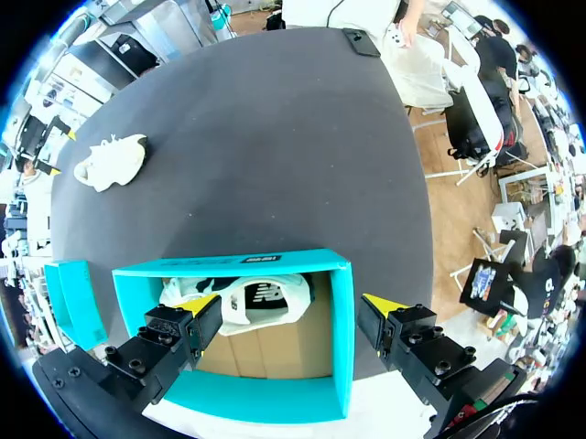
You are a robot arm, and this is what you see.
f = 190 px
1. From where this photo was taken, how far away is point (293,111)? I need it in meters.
roughly 0.351 m
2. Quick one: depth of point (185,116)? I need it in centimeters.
roughly 36.2 cm
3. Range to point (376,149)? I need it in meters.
roughly 0.343 m
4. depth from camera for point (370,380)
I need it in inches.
roughly 12.8 in
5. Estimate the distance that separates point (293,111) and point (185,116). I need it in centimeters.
roughly 26.0 cm
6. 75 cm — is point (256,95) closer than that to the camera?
yes
